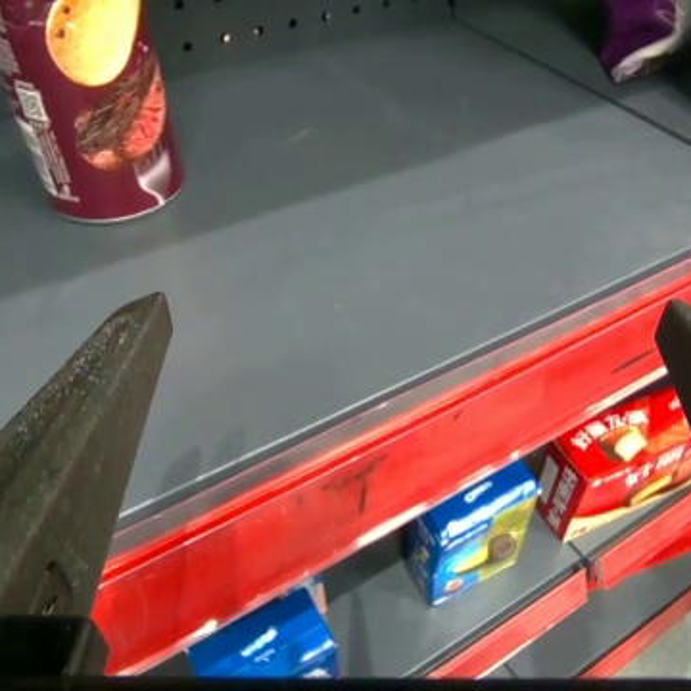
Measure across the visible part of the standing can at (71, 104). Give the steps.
Real size ≈ 5.9 cm
Edges: (16, 118), (163, 82)
Size in pixels = √((163 − 16)² + (118 − 82)²) = 151 px
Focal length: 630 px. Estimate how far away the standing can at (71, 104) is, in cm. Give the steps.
Depth = focal length × real size / size in pixels = 630 × 5.9 / 151 = 24.6 cm
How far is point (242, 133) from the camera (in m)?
0.326
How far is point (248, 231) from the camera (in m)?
0.278
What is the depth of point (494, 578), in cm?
57.3
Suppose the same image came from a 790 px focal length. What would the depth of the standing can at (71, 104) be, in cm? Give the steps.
Depth = focal length × real size / size in pixels = 790 × 5.9 / 151 = 30.9 cm
